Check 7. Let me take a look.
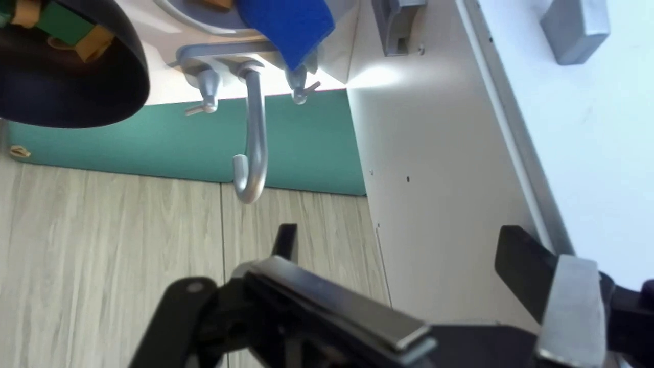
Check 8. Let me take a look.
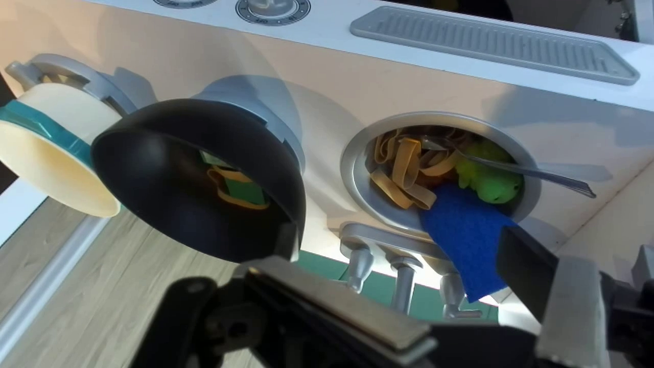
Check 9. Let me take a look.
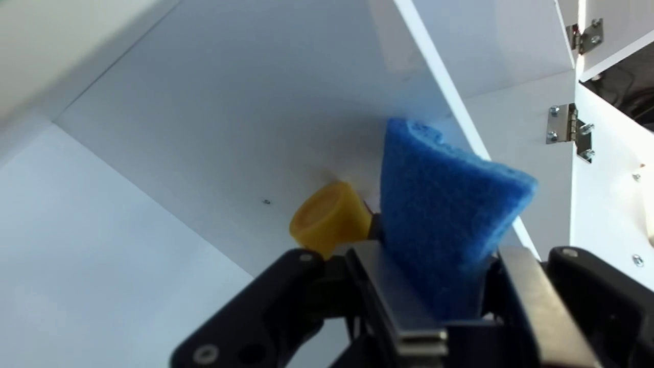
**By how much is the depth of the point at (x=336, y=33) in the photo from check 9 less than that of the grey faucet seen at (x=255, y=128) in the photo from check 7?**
28.2 cm

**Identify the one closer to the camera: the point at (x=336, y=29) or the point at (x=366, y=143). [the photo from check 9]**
The point at (x=336, y=29)

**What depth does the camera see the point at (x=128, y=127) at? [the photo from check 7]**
133.2 cm

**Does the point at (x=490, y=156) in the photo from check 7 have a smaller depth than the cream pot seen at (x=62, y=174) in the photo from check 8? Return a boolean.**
True

